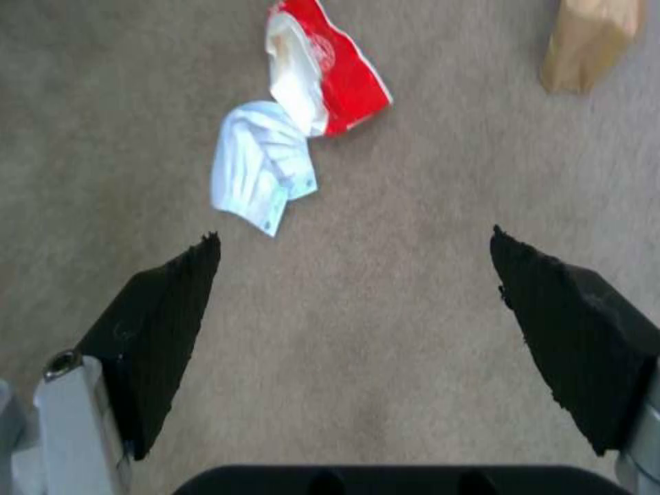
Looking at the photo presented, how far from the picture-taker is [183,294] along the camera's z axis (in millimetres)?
93

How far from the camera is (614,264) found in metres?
0.381

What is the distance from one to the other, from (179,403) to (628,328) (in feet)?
1.172

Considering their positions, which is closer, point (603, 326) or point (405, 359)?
point (603, 326)

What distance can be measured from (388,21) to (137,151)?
31.7 cm

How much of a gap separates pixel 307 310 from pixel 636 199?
39.9cm

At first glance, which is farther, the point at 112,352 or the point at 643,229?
the point at 643,229

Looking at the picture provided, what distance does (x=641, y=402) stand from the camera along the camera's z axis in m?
0.072

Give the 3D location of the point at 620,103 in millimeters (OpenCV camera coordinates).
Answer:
(357, -133, 414)

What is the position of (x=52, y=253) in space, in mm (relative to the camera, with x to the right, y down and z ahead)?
(-292, 5, 347)

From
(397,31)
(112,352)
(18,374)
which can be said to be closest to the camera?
(112,352)

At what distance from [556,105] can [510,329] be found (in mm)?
218

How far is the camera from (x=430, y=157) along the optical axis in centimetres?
39.0

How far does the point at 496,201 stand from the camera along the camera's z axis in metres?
0.384

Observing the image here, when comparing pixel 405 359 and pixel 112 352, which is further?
pixel 405 359

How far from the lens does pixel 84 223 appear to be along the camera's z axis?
354 mm

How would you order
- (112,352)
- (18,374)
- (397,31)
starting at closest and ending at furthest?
1. (112,352)
2. (18,374)
3. (397,31)

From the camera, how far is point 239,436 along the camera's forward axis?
1.095 ft

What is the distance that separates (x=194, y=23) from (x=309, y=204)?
219 mm

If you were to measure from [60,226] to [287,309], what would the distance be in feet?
0.819

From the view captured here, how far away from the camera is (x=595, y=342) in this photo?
8.0 centimetres

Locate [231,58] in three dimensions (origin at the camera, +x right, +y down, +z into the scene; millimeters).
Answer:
(-119, -168, 397)

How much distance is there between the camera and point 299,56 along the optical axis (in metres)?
0.354
